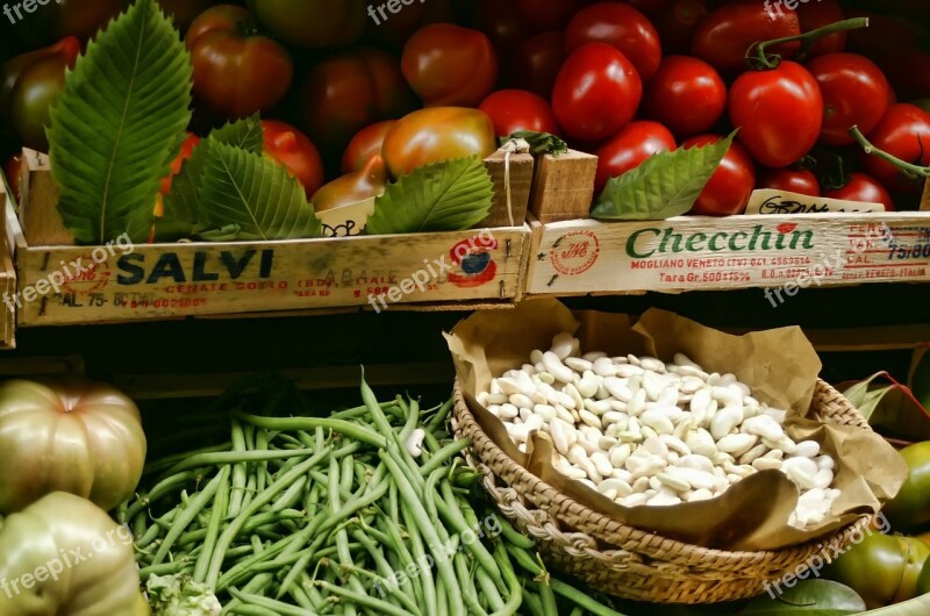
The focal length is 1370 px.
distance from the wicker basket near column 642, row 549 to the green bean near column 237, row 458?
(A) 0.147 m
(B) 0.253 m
(B) 0.253 m
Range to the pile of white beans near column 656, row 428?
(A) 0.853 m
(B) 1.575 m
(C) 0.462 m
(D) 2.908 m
(A) 0.853 m
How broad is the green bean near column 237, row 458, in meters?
0.007 m
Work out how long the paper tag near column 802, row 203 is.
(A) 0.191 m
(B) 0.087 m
(B) 0.087 m
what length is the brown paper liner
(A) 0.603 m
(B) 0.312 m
(B) 0.312 m
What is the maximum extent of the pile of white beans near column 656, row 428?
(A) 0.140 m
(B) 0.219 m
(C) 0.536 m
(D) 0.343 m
(B) 0.219 m
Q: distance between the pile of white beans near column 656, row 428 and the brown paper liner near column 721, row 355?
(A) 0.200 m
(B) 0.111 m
(B) 0.111 m
